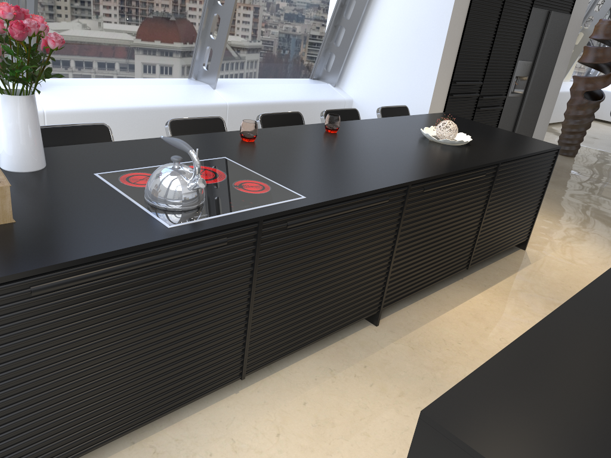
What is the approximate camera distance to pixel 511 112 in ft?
20.5

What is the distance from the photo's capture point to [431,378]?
8.48 ft

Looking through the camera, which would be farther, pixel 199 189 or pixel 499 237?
pixel 499 237

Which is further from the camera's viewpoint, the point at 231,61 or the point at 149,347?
the point at 231,61

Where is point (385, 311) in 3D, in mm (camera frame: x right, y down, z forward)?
(468, 482, 3086)

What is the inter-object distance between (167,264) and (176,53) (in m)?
3.45

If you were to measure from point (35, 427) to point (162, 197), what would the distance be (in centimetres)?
83

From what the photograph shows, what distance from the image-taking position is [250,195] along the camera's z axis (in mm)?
2115

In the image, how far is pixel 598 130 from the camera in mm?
9936

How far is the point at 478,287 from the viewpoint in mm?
3525

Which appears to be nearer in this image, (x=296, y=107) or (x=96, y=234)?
(x=96, y=234)

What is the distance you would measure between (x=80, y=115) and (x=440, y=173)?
2629mm

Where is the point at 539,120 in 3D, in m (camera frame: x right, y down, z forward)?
(3.04, -1.42, 6.89)

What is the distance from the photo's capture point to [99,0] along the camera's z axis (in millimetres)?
3961

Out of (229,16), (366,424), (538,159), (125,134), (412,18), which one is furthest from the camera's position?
(412,18)

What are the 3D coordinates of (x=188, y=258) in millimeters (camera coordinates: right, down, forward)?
(-394, 99, 1780)

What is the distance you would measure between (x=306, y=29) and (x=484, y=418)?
499cm

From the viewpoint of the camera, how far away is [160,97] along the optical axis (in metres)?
4.34

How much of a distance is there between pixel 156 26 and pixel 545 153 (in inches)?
126

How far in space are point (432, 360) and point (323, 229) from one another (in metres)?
1.00

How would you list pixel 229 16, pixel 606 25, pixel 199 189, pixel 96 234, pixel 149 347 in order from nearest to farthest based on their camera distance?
pixel 96 234 < pixel 149 347 < pixel 199 189 < pixel 229 16 < pixel 606 25

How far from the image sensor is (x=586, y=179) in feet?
21.3

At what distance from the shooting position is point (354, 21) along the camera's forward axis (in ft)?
17.9
